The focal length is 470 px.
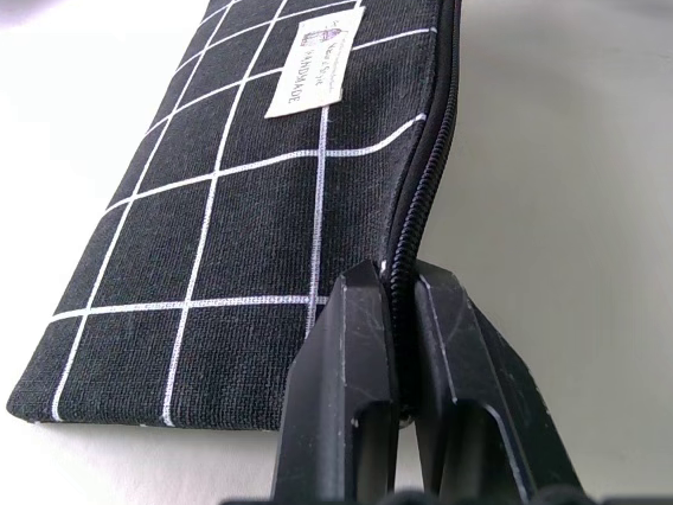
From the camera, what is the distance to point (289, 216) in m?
0.126

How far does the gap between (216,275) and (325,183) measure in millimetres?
38

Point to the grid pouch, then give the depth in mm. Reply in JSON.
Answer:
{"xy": [260, 208], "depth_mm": 132}

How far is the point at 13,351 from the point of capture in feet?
0.494

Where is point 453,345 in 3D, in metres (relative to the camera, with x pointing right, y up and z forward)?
(0.017, -0.013, 0.066)

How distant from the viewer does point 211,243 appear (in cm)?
13.3

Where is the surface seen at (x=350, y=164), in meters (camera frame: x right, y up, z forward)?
(0.004, 0.024, 0.127)

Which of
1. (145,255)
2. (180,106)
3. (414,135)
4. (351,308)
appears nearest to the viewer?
(351,308)

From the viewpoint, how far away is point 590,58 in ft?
0.661

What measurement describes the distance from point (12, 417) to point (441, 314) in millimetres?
138

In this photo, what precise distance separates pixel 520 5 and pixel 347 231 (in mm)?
188

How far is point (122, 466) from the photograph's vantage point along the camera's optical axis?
12.7 cm

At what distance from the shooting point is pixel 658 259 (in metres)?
0.142

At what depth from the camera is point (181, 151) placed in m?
0.165

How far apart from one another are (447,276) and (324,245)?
0.141 ft

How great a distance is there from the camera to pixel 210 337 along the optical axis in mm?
117

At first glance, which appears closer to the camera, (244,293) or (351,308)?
(351,308)
